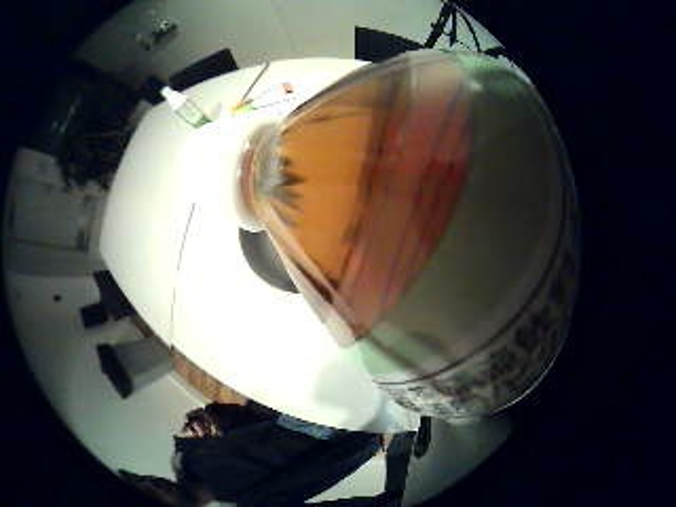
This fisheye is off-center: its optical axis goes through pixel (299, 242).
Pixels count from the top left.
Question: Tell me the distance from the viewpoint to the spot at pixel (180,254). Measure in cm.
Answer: About 25.8 centimeters from the camera.

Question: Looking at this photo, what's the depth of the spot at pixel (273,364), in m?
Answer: It's roughly 0.246 meters from the lens.

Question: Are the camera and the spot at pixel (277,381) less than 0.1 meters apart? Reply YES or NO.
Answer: NO

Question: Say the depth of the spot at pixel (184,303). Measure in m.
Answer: That's 0.265 meters.

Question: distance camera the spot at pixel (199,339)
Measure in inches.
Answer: That's 10.4 inches.

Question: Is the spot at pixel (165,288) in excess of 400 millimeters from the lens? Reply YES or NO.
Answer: NO

